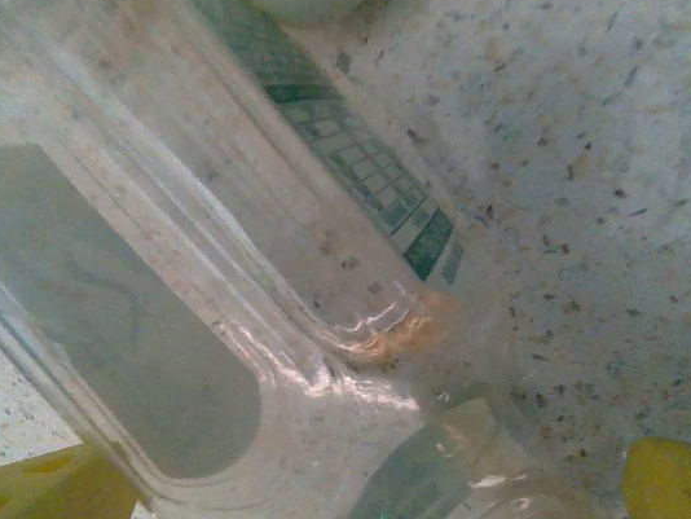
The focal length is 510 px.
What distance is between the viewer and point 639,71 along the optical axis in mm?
87

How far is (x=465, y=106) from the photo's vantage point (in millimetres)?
98

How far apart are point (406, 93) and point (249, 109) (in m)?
0.034

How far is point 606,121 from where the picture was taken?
3.56 inches

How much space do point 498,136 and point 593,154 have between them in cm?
1.8

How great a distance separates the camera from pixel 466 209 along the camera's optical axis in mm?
103

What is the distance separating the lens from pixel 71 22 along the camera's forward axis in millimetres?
120

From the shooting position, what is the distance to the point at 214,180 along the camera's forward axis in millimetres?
118

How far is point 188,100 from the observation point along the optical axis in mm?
116

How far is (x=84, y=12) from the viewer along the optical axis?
118mm

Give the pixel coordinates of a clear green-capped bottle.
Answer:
(214,285)

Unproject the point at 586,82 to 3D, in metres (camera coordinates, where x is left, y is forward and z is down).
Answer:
(-0.044, 0.090, -0.032)

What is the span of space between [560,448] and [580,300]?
1.39 inches

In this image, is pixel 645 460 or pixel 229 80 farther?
pixel 229 80

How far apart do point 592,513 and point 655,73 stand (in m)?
0.092

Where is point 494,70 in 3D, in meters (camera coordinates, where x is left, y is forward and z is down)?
(-0.028, 0.094, -0.035)

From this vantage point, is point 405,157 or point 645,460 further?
point 405,157
